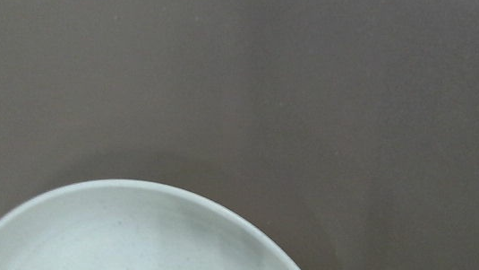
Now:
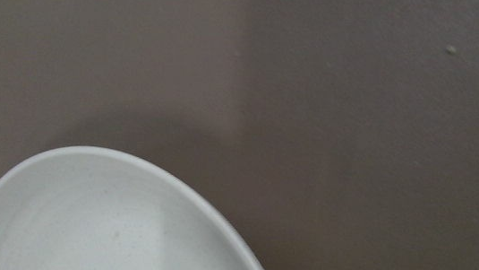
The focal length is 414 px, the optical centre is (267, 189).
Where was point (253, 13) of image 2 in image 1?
out of view
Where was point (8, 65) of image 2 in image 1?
out of view
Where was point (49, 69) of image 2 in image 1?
out of view
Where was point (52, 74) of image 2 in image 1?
out of view
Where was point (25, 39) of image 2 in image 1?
out of view
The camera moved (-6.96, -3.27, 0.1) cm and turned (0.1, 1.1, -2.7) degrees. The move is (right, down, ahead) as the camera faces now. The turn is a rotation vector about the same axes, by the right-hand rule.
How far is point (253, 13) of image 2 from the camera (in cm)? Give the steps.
Match in image 1: out of view, so can't triangulate
Depth by eye ≈ 19.1 cm
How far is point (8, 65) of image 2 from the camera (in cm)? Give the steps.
Match in image 1: out of view, so can't triangulate
Depth by eye ≈ 22.9 cm
